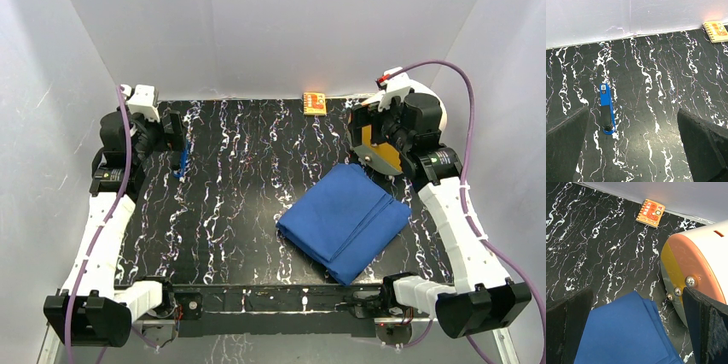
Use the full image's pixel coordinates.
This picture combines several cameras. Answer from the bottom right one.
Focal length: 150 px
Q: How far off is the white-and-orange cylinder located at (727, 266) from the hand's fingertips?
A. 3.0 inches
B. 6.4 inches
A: B. 6.4 inches
